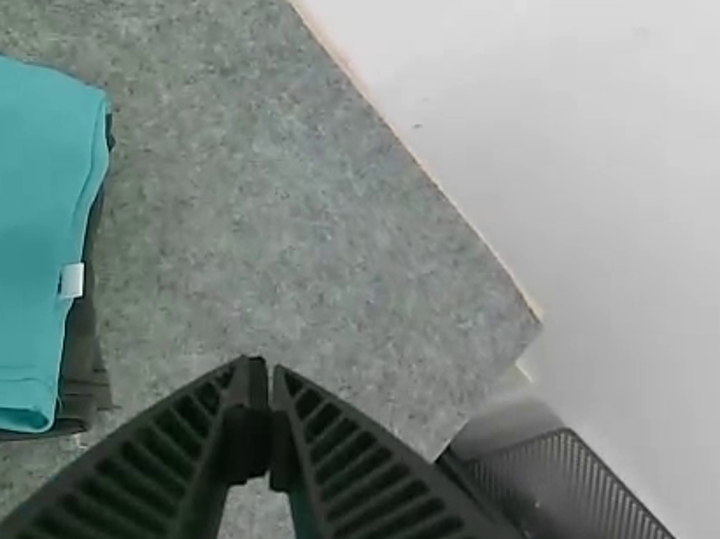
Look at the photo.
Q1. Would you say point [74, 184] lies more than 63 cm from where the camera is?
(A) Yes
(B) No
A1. B

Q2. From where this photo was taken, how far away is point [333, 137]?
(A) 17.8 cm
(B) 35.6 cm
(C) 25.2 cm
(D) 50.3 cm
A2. D

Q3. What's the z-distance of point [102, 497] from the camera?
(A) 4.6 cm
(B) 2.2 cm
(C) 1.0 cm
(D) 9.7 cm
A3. D

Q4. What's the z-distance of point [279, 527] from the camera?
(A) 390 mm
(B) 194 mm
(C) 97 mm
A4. A

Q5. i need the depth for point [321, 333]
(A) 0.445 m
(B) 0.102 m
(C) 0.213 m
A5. A

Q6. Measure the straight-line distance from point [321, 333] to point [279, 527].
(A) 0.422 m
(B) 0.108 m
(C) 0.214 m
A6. B

